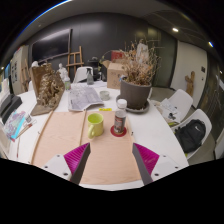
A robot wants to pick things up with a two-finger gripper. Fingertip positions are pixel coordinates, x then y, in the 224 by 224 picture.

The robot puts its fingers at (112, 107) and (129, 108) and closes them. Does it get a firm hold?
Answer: Yes

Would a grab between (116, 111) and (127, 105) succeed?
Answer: Yes

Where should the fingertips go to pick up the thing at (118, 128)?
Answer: [[114, 107], [128, 109]]

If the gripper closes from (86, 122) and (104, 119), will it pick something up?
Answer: Yes

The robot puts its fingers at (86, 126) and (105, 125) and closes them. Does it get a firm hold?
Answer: Yes

